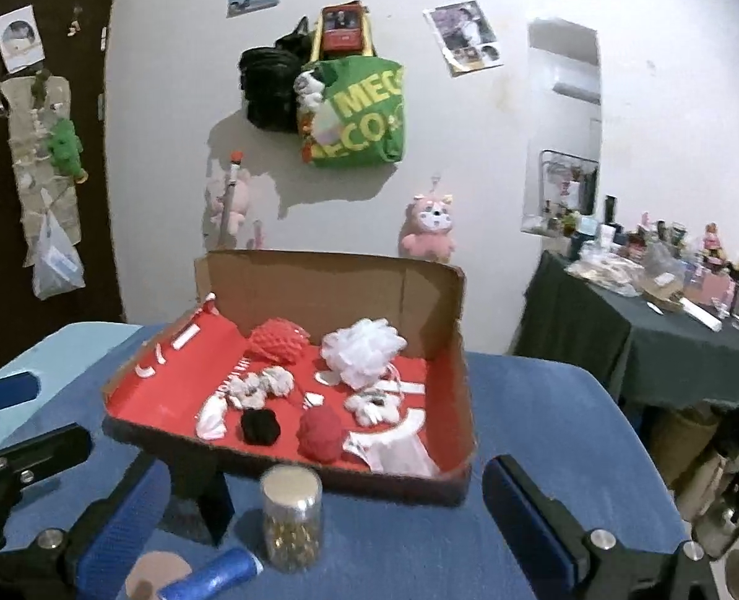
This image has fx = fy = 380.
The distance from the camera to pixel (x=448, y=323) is 50 centimeters.
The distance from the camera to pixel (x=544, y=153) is 360 centimeters.
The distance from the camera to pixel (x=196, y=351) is 46 centimeters.
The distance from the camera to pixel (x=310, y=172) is 131 centimeters.
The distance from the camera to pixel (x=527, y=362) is 54 centimeters.
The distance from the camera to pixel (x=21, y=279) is 94 centimeters.
